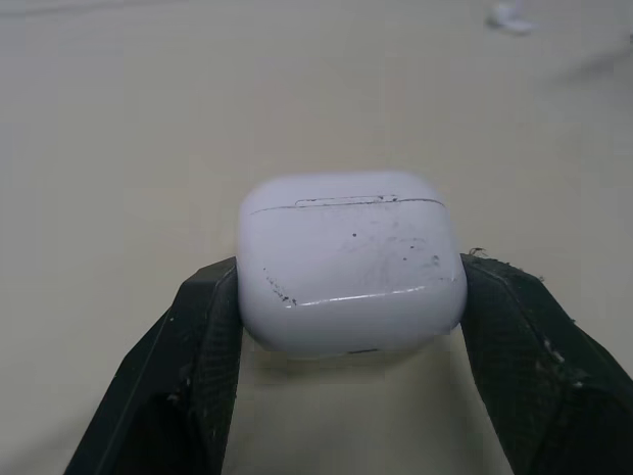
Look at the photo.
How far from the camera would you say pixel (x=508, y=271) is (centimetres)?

Its depth is about 7.9 centimetres.

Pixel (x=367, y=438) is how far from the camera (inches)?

I'd estimate 3.4 inches.

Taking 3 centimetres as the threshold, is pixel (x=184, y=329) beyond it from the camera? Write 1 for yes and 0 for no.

1

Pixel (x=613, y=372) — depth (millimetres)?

Its depth is about 60 millimetres.

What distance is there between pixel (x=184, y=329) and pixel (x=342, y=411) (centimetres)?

Around 4.4 centimetres, point to point.

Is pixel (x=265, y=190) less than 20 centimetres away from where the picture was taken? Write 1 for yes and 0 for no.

1

